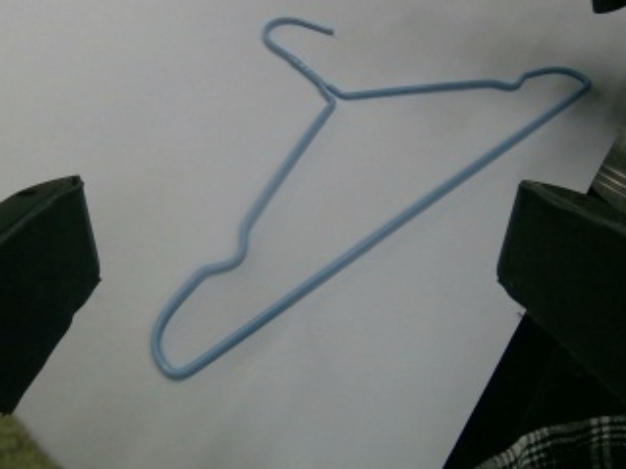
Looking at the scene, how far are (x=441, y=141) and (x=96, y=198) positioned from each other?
23.1cm

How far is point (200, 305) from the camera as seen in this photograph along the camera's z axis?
211mm

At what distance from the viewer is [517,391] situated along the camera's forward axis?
25.4cm

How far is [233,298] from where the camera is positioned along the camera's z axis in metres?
0.217

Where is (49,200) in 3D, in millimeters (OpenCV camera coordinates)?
(-48, -6, 73)

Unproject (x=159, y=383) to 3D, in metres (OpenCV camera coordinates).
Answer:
(-0.070, 0.069, 0.187)

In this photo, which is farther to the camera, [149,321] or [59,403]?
[149,321]

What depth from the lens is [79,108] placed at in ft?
0.876

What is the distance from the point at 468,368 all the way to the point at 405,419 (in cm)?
4.4

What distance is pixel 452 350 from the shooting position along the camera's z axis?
22.6 cm

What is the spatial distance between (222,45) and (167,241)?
0.592ft

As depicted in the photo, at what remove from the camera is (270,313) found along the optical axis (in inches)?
8.54

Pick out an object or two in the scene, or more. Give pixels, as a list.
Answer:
- hanger (329, 210)

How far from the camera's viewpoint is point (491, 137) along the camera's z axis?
0.320 m

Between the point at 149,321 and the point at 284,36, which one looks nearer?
the point at 149,321

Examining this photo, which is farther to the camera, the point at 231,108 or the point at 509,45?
the point at 509,45

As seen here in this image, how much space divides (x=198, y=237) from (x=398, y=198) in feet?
0.416

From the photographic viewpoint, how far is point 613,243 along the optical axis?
7.0 cm
